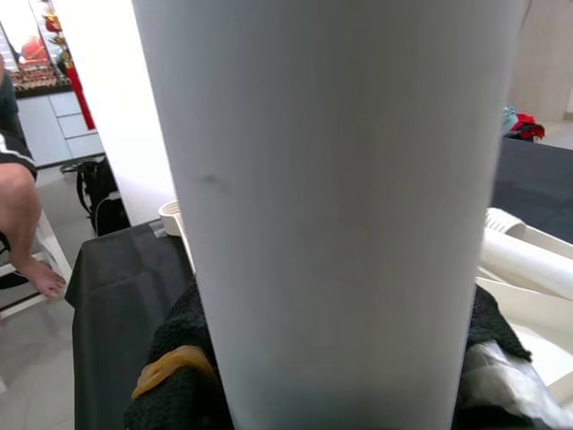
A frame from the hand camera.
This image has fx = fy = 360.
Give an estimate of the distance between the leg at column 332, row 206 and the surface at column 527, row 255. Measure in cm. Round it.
~34 centimetres.
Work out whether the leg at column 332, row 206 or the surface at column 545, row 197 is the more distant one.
The surface at column 545, row 197.
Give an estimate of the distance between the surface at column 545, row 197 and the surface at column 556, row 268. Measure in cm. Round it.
~24 centimetres.
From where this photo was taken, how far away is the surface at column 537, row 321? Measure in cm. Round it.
~29 centimetres.
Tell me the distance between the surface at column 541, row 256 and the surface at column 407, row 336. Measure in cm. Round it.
~32 centimetres.
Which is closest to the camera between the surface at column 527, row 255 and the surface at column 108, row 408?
The surface at column 108, row 408.
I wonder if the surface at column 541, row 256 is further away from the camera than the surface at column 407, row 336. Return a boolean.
True
